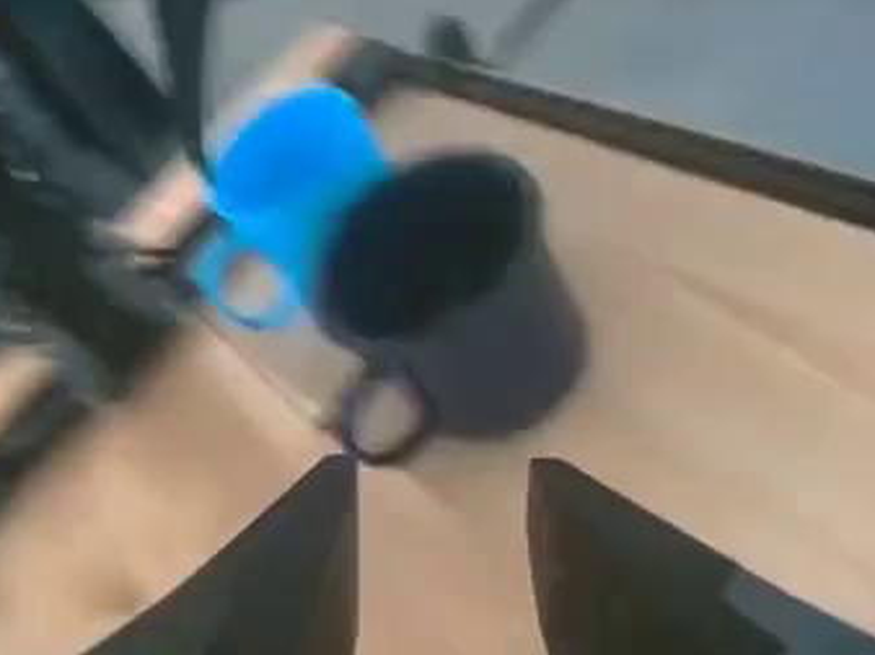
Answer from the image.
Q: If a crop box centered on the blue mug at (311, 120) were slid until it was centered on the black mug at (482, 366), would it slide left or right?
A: right
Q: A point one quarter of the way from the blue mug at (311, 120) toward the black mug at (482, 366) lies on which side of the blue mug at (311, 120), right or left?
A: right
